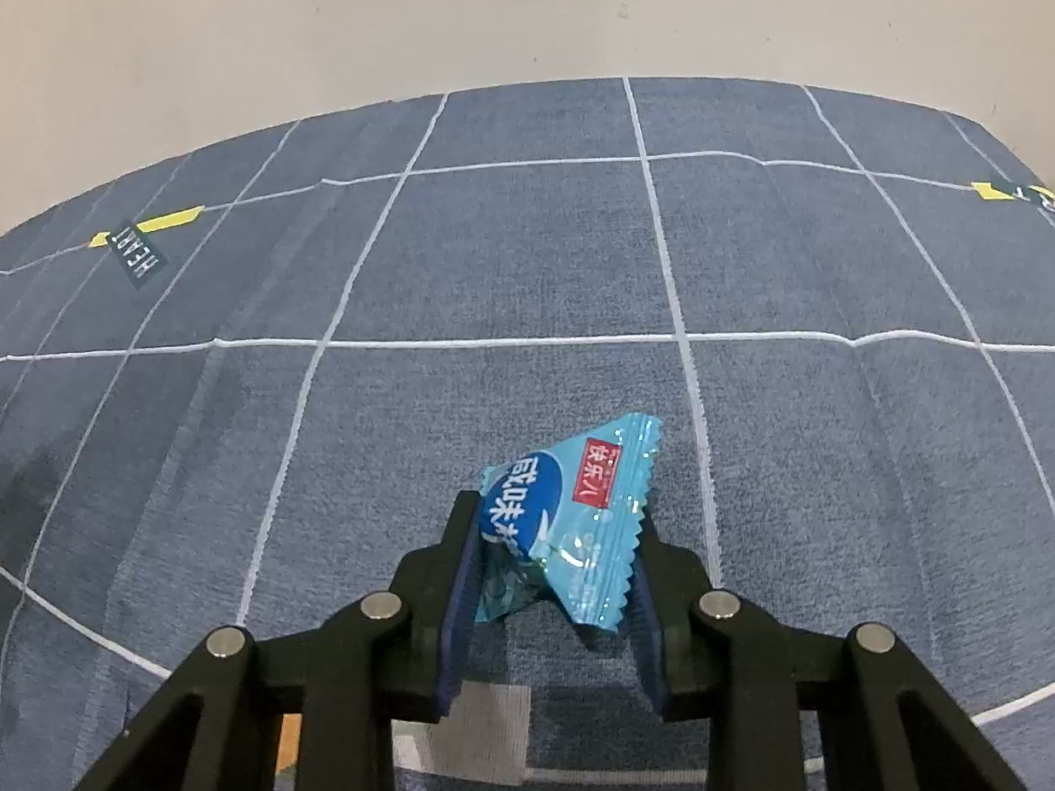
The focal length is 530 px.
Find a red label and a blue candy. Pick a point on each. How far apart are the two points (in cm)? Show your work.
Red label: pixel (601, 456), depth ≈ 10.4 cm
Blue candy: pixel (558, 514), depth ≈ 9.7 cm
Difference in the image plane ≈ 1.3 cm
Depth difference = 10.4 − 9.7 = 0.7 cm
Straight-line distance = √(difference in the image plane² + depth difference²) = √(1.3² + 0.7²) = 1.5 cm
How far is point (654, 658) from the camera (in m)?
0.071
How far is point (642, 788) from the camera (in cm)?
8.4
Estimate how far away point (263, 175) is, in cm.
29.6
